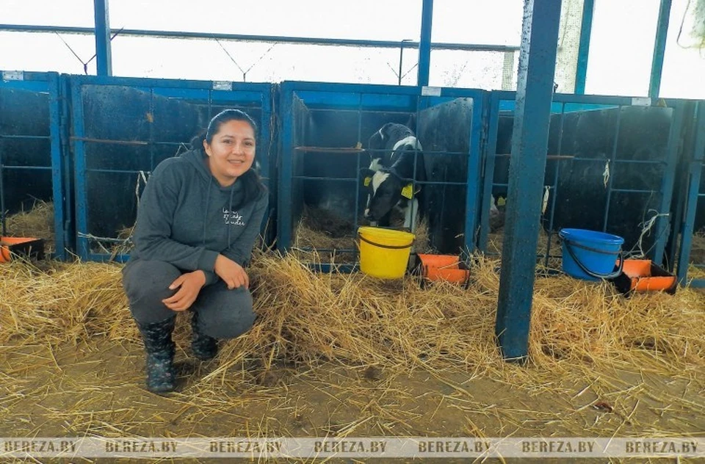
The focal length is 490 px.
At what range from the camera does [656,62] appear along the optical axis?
6.95m

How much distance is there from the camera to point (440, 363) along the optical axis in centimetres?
244

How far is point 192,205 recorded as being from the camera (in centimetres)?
213

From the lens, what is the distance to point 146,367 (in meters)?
2.17

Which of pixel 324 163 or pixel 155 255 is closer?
pixel 155 255

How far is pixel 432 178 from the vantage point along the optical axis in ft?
16.3

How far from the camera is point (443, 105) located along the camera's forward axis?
15.4 ft

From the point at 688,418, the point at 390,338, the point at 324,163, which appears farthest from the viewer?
the point at 324,163

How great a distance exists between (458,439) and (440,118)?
3494mm

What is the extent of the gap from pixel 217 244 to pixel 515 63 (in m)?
7.98

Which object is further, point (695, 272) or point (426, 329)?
point (695, 272)

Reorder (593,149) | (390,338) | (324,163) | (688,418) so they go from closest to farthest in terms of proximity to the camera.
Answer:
(688,418) → (390,338) → (593,149) → (324,163)

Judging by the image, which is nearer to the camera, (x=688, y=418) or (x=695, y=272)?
(x=688, y=418)

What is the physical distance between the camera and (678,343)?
2697 millimetres

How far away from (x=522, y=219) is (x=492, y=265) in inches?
51.1

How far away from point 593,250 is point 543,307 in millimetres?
736

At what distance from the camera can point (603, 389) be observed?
7.32 feet

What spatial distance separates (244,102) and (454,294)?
13.0 ft

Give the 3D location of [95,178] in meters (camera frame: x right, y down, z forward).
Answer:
(-2.00, -0.41, 3.77)

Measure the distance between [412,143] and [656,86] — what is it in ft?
15.0

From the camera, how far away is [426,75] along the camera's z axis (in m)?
7.07

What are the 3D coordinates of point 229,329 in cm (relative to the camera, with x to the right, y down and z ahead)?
(-54, 43, 213)

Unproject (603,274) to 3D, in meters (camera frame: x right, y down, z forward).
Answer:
(1.69, 0.28, 3.26)
